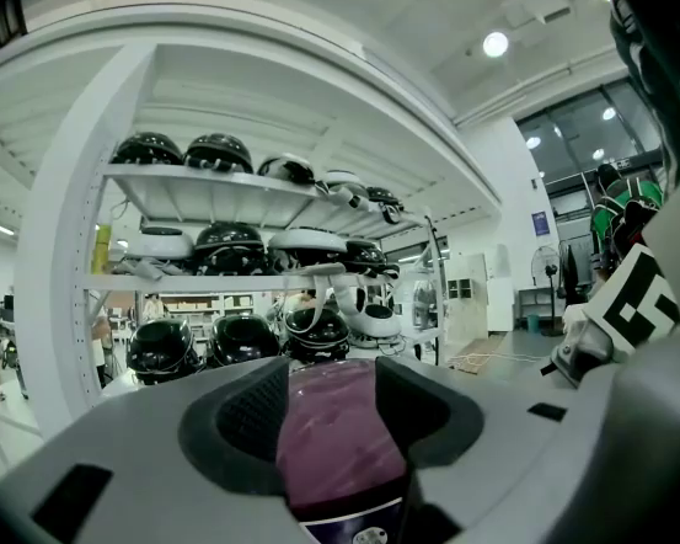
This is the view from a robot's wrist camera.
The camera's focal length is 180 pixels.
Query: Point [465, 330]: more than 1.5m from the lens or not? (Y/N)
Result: Y
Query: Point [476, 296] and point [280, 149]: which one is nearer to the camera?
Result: Point [280, 149].
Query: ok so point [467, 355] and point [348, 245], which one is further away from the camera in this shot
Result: Point [467, 355] is more distant.
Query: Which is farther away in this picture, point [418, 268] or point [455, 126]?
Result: Point [455, 126] is further away.
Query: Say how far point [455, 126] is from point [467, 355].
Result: The distance is about 5.02m.
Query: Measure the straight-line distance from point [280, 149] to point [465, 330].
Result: 4.50m or so.
